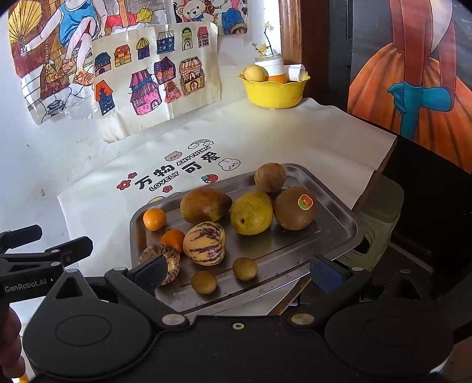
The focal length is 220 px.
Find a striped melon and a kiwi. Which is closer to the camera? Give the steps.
Striped melon: pixel (205, 241), depth ~ 24.1 cm
Kiwi: pixel (295, 206), depth ~ 26.7 cm
Compare the depths: 24.1 < 26.7
Closer to the camera: striped melon
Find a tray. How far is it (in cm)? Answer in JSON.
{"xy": [282, 253], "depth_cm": 27.1}
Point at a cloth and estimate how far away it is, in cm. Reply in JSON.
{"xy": [339, 148], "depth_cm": 44.1}
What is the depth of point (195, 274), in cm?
23.8
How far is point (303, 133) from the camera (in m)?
0.49
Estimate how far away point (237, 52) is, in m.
0.57
